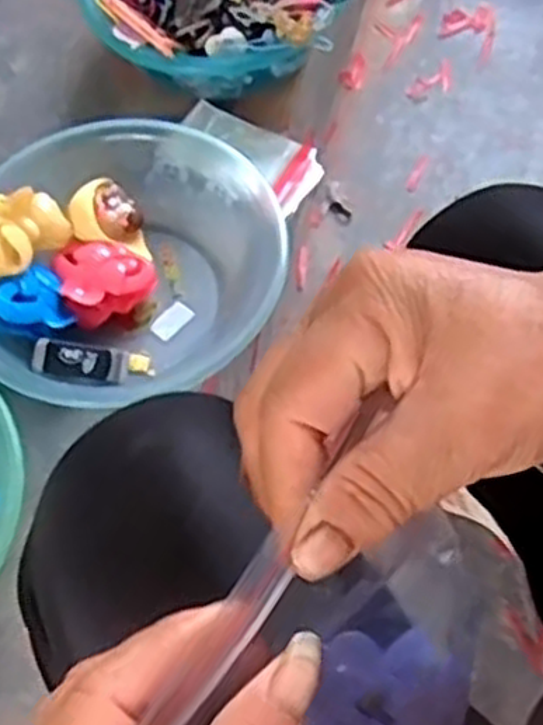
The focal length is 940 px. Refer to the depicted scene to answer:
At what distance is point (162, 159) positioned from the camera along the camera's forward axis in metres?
0.75

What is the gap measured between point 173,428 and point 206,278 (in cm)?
34.9

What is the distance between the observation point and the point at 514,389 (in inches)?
8.81

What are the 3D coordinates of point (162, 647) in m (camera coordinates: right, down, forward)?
(-0.026, 0.067, 0.224)

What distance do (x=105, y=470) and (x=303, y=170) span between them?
0.46m

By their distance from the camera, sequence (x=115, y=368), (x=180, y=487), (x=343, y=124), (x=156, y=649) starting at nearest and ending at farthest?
(x=156, y=649), (x=180, y=487), (x=115, y=368), (x=343, y=124)

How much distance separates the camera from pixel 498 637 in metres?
0.78

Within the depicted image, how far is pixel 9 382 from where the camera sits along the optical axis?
24.93 inches

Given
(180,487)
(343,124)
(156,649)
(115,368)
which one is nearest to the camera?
(156,649)

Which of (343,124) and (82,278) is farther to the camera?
(343,124)

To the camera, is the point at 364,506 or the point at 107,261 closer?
the point at 364,506

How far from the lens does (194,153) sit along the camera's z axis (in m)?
0.74

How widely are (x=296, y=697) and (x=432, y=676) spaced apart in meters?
0.12

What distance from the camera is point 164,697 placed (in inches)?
8.73

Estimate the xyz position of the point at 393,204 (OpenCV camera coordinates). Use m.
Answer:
(0.131, -0.170, 1.006)

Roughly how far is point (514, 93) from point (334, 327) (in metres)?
0.94

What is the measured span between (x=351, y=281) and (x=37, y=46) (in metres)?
0.74

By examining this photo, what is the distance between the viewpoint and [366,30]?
111.3 centimetres

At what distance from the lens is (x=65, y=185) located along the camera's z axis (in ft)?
2.52

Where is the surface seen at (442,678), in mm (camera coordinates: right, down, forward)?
(59, 108, 323)

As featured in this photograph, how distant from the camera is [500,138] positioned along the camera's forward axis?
3.440 ft

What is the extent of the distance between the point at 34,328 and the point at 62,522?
32.3 cm

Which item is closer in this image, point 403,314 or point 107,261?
point 403,314
